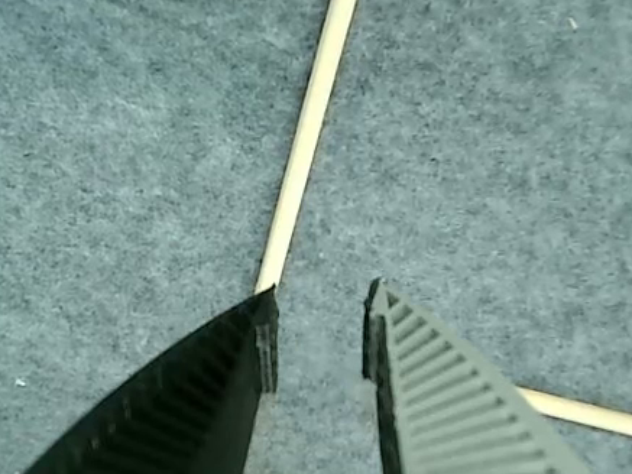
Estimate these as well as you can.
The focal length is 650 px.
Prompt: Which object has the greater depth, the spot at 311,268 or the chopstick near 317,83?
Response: the spot at 311,268

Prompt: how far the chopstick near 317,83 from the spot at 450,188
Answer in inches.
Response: approx. 1.7 inches

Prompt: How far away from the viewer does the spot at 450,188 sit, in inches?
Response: approx. 6.5 inches

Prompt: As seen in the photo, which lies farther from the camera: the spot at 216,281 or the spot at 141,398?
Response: the spot at 216,281

